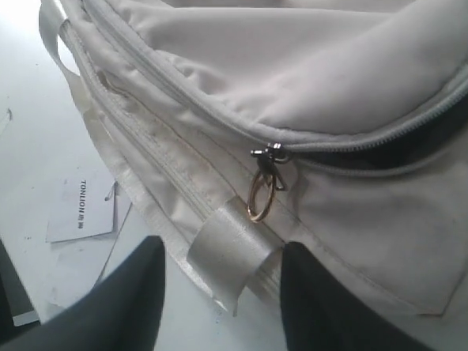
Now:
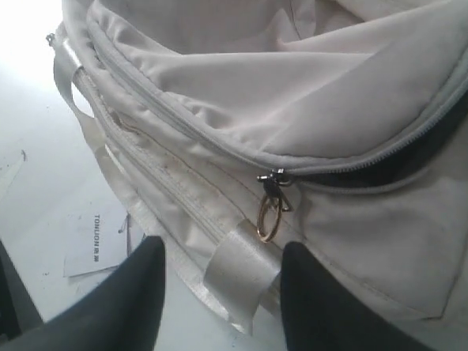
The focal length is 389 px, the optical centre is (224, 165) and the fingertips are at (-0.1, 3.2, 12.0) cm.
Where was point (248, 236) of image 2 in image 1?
[238, 214]
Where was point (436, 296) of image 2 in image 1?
[439, 293]
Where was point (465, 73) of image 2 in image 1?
out of view
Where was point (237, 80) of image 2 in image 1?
[236, 40]
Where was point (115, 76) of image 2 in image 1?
[101, 30]
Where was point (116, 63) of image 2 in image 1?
[103, 15]
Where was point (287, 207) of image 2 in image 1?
[281, 186]
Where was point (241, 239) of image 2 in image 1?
[230, 217]
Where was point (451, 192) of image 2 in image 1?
[466, 180]
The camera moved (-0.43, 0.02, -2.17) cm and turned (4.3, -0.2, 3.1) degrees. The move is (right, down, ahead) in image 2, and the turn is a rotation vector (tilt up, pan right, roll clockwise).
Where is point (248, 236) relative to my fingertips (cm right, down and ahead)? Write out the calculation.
Match in image 1: (238, 214)
Lens distortion: small
Corrected for the turn = (238, 214) rotated by (-4.3, 0.2, -3.1) degrees = (243, 243)
Disparity in y = 243 - 236 = 7 px, too small to triangulate
Estimated depth ≈ 23.3 cm
Right of the camera = (x - centre x) × depth / focal length = (248 - 224) × 23.3 / 389 = 1.4 cm
Down from the camera = (y - centre y) × depth / focal length = (236 - 165) × 23.3 / 389 = 4.3 cm
From the fingertips = (right, down, depth) - fingertips = (1.4, 4.3, 23.3) - (-0.1, 3.2, 12.0) = (1.5, 1.1, 11.3) cm
Between the fingers? no
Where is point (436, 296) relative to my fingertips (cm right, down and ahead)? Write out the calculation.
Match in image 1: (439, 293)
Lens distortion: small
Corrected for the turn = (439, 293) rotated by (-4.3, 0.2, -3.1) degrees = (454, 314)
Disparity in x = 454 - 436 = 18 px
Pixels from centre = 454 - 224 = 230 px
Depth = (focal length × move right - pixels from centre × move ahead) / disparity = (389 × (-0.43) - 230 × (-2.17)) / 18 = (-167.27 - (-499.1)) / 18 = 331.83 / 18 = 18.4 cm
Right of the camera ≈ 9.9 cm
Down from the camera ≈ 6.1 cm
From the fingertips = (right, down, depth) - fingertips = (9.9, 6.1, 18.4) - (-0.1, 3.2, 12.0) = (10.0, 2.9, 6.4) cm
Between the fingers? no
